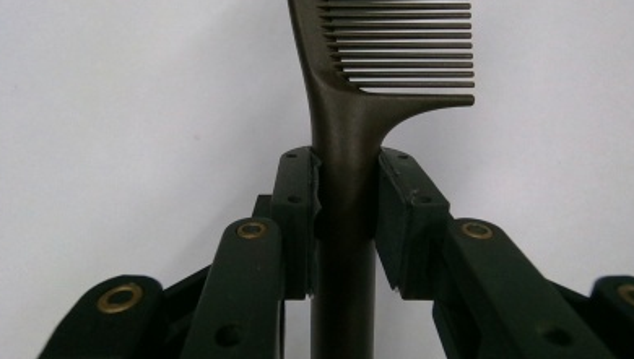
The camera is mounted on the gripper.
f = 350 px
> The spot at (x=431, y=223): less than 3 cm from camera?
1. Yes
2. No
2.
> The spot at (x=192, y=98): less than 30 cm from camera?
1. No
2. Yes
2.
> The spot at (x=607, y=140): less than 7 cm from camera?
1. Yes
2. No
2.
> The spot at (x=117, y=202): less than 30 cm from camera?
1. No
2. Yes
2.
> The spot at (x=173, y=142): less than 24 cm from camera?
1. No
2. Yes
2.
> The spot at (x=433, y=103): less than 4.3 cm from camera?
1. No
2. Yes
1.
